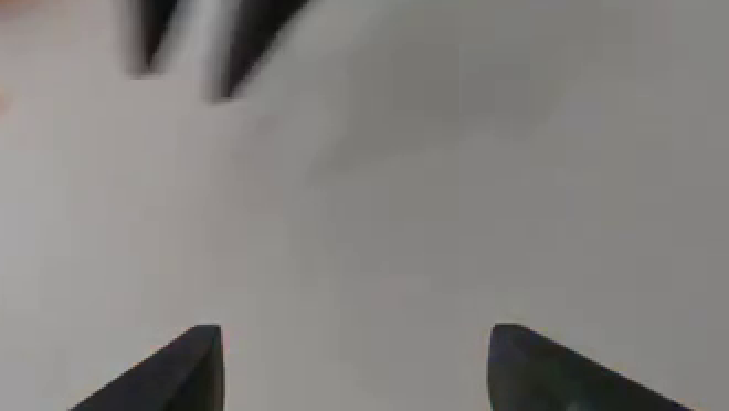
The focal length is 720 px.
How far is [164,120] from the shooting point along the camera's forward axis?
1.356 ft

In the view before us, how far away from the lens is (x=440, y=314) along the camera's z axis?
28.6 centimetres

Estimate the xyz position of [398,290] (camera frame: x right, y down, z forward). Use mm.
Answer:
(13, 35, 298)

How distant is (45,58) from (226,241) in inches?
10.18

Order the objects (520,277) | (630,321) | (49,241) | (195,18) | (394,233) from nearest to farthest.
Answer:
(630,321) < (520,277) < (394,233) < (49,241) < (195,18)

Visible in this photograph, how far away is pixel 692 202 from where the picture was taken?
29.1cm

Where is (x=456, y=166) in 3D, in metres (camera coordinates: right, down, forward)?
(0.040, -0.017, 0.333)

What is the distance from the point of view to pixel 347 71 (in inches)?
15.63

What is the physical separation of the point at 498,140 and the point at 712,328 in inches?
4.81

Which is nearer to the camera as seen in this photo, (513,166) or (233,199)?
(513,166)

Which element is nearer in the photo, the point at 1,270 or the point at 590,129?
the point at 590,129

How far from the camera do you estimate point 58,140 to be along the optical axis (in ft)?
1.41

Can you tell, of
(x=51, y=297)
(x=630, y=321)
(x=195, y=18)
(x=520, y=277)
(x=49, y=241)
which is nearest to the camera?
(x=630, y=321)

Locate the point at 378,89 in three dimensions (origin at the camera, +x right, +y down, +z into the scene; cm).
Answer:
(0.6, -6.0, 38.0)

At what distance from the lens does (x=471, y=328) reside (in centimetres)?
27.9

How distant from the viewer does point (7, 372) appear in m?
0.32

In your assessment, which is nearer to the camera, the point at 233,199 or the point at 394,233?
the point at 394,233

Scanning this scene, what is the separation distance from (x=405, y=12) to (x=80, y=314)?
9.54 inches

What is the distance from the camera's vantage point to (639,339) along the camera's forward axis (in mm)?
260

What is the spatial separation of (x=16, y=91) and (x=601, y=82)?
379 millimetres

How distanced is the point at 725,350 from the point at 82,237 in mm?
297

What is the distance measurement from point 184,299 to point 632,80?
0.23 metres

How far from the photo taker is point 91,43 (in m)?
0.49
